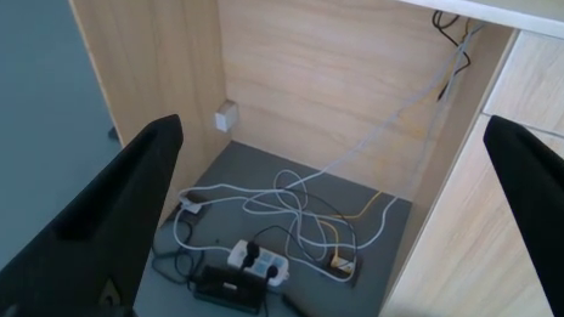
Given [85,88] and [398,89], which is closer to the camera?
[398,89]

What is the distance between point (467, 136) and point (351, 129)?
67.2 centimetres

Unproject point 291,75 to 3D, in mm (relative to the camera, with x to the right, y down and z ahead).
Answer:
(28, -245, 1177)

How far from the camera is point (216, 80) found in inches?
49.69

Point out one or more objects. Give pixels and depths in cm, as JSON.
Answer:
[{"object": "power strip", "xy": [255, 264], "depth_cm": 117.5}]

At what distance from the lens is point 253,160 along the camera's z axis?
1.47m

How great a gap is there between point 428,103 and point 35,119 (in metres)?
1.40

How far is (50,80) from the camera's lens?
5.388 feet

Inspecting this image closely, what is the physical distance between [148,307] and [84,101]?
33.84 inches

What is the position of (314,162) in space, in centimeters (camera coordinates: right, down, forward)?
(11.6, 1.5, 141.9)

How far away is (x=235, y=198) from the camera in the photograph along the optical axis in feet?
4.54

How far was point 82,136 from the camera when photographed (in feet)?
4.83

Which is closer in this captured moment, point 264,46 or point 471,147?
point 471,147

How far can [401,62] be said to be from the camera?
3.279 feet

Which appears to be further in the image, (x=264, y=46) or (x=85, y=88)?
(x=85, y=88)

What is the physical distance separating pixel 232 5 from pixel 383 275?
34.92 inches

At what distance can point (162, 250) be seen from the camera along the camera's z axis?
4.139 ft

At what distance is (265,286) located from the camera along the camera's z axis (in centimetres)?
114.4
